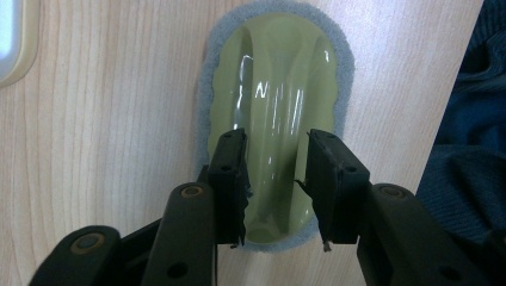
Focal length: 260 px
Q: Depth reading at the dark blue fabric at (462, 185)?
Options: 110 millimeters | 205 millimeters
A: 205 millimeters
